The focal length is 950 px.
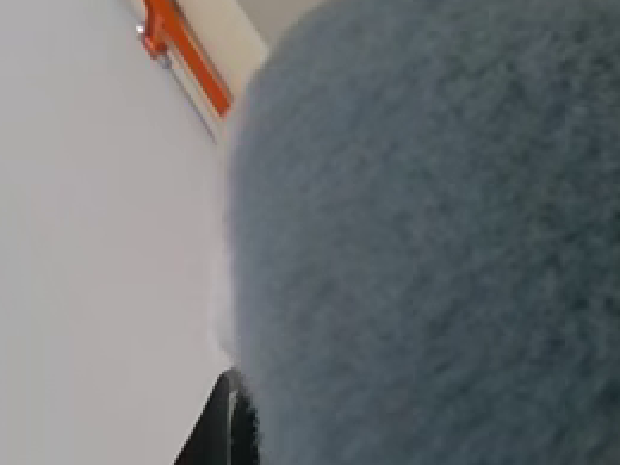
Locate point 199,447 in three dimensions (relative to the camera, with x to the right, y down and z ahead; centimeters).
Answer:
(-0.8, 1.6, 7.0)

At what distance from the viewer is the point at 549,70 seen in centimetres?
6.4

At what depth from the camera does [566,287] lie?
59 mm

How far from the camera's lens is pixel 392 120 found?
0.065 metres

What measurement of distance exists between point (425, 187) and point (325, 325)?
0.011 m

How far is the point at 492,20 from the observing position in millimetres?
67

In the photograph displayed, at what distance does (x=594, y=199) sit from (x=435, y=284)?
0.011 metres

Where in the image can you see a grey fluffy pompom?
(547, 225)

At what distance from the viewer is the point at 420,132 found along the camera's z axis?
0.208ft

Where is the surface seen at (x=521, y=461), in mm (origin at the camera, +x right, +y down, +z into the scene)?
(13, 14, 58)

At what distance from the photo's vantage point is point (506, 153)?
0.062m

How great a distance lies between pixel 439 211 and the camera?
0.061 metres

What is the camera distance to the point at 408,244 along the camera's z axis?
61mm
